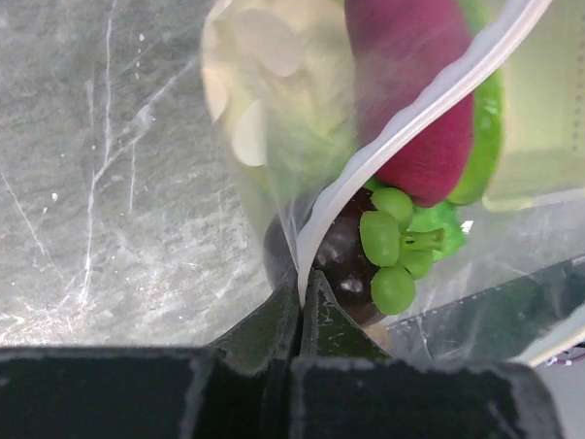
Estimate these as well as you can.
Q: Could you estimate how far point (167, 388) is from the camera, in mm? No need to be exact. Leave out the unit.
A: 33
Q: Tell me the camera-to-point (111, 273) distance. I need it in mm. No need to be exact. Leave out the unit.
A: 371
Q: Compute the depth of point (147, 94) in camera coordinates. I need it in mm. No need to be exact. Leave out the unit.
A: 355
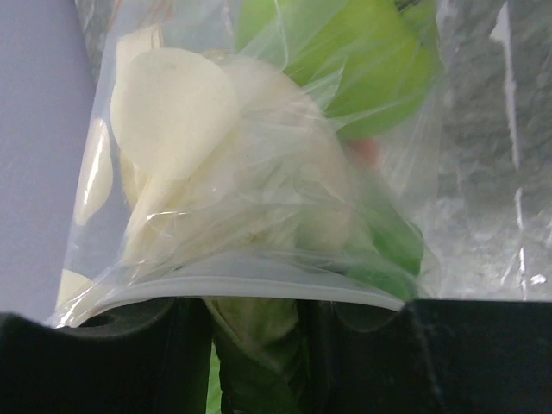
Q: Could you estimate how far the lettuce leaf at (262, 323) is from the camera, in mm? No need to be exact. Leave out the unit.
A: 99
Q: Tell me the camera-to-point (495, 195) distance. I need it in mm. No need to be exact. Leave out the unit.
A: 249
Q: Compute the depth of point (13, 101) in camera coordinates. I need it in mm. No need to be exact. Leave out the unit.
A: 478
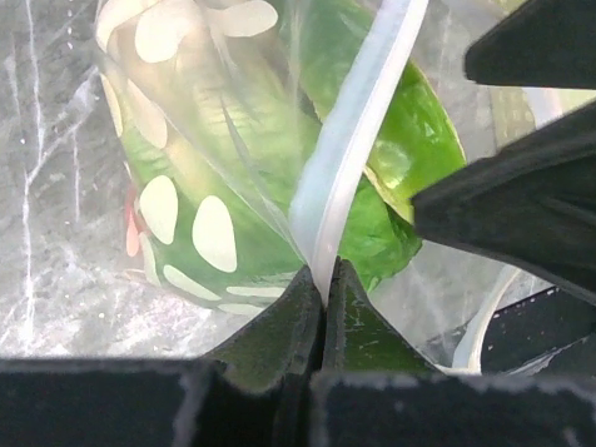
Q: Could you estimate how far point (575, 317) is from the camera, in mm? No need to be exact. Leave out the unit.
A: 501
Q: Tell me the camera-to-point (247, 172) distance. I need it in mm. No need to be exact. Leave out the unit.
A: 220
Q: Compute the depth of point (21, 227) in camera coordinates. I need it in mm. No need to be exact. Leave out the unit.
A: 368
